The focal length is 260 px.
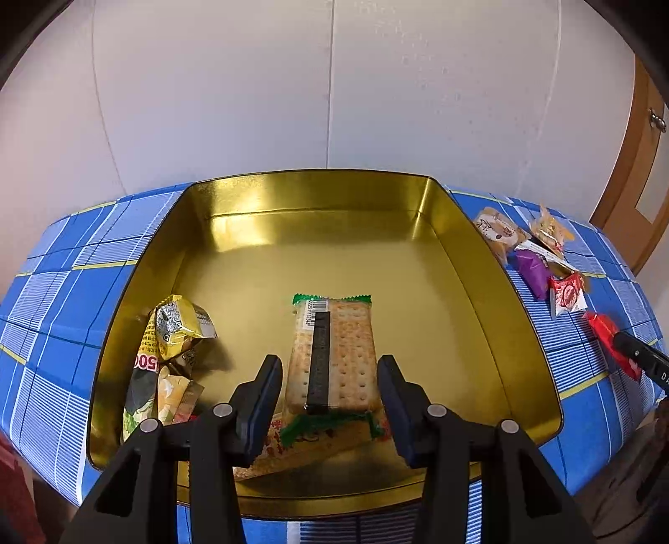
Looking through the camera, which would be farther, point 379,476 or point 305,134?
point 305,134

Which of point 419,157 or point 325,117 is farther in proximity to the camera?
point 419,157

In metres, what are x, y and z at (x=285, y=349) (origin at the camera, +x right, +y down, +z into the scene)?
(-0.030, 0.040, 0.177)

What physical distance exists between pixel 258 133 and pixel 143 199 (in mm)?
217

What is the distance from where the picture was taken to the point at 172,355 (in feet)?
0.424

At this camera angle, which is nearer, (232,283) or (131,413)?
(131,413)

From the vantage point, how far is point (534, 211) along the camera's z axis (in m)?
0.338

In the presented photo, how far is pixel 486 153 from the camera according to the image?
0.340 meters

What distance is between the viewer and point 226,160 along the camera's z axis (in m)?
0.347

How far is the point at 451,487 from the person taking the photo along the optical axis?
0.143 feet

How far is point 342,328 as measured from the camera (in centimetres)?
14.7

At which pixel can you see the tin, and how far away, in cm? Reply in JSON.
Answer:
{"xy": [480, 260], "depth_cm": 19.0}

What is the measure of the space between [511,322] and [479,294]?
0.046 meters

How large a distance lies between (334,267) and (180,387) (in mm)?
160

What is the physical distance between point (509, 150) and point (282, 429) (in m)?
0.526

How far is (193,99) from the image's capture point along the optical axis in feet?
0.849

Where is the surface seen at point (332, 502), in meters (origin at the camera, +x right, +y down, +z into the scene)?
(0.002, 0.119, 0.109)

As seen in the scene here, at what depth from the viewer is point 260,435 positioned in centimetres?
7.6
